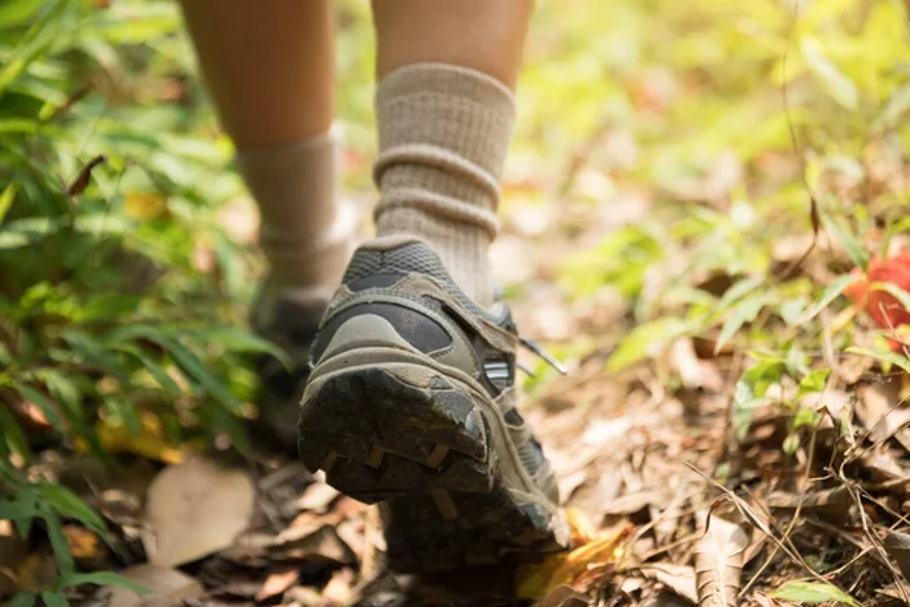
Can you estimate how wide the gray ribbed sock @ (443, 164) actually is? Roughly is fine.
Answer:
0.06 m.
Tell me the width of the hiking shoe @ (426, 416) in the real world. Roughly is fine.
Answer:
0.10 m.
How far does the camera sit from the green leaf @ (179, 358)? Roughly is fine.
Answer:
0.74 m.
